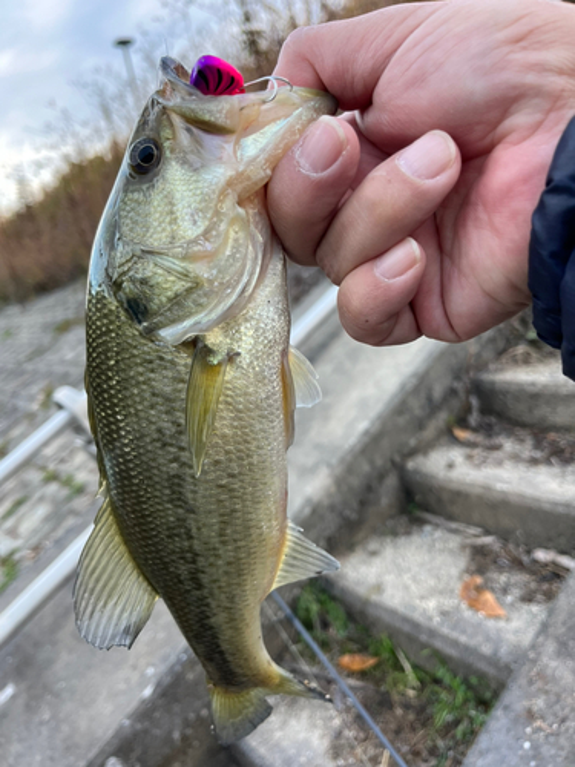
Prompt: depth of the pink fishing lure
[A] 65.5 centimeters
[B] 21.5 centimeters
[C] 31.2 centimeters
[D] 45.2 centimeters
Response: B

Prompt: how far away is the spot at pixel [259, 114] from the camera in this shot
[A] 61.5 centimeters
[B] 35.4 centimeters
[C] 20.4 centimeters
[D] 106.7 centimeters
Response: C

Prompt: Estimate the distance between the camera and the spot at pixel [546, 266].
[A] 21.0 centimeters
[B] 14.5 centimeters
[C] 30.4 centimeters
[D] 10.0 centimeters
Response: A

Prompt: Estimate the camera's range to the spot at pixel [571, 75].
[A] 100.9 centimeters
[B] 9.7 centimeters
[C] 21.2 centimeters
[D] 46.3 centimeters
Response: C

Prompt: Does the spot at pixel [336, 227] fall at a range of less than 40 centimeters from the camera?
[A] No
[B] Yes
Response: B

